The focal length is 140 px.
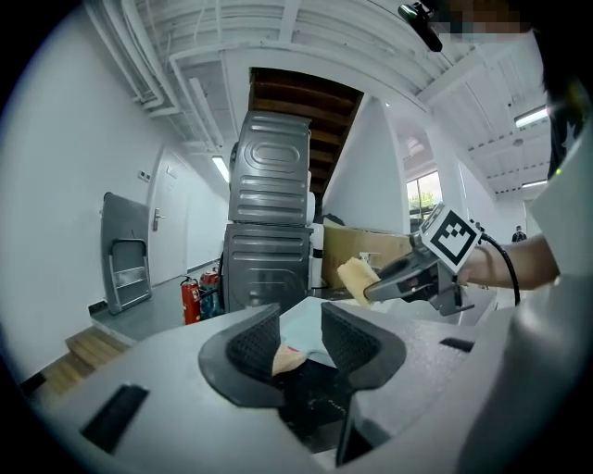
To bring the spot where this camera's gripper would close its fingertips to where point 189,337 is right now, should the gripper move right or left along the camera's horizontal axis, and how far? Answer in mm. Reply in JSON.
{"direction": "left", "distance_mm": 64}

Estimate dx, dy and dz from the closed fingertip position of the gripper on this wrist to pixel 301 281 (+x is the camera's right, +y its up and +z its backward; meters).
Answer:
(0.015, -0.234, -0.736)

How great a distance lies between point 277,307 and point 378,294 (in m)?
0.18

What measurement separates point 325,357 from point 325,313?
15.6 cm

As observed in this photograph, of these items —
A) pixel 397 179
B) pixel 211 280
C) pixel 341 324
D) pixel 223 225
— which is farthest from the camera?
pixel 223 225

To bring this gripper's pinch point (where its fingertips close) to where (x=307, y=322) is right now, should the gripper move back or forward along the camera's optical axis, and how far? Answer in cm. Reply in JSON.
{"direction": "forward", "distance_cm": 20.8}

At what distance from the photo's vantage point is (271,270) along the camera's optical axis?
80.8 cm

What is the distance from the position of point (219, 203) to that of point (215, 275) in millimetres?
3360

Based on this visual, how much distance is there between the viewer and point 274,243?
813mm

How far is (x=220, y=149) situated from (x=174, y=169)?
0.90 meters

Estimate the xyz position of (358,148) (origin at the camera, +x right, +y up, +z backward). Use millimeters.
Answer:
(793, 1153, -1584)

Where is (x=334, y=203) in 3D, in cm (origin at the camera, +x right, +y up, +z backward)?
(62.4, 55.2, -227.9)

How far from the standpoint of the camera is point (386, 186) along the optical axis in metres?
1.16

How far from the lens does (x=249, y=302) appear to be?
0.78 metres

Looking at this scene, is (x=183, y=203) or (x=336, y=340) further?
(x=183, y=203)

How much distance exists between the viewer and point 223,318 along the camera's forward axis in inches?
2.97

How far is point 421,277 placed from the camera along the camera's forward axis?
15.9 centimetres

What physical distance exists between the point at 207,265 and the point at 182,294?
292.0 centimetres

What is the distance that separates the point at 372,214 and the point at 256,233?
1.21 meters

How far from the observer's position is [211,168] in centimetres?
294.0

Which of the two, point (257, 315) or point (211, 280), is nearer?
point (257, 315)

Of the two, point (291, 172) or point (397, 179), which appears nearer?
point (291, 172)

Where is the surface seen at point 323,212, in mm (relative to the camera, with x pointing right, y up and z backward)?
(523, 473, -2764)

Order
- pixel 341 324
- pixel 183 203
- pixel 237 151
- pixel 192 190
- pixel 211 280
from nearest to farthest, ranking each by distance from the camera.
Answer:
pixel 341 324 → pixel 237 151 → pixel 211 280 → pixel 183 203 → pixel 192 190

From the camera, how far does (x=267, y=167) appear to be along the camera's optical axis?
812 mm

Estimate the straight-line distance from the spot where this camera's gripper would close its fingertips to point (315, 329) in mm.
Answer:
247

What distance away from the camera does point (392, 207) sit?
1.10 metres
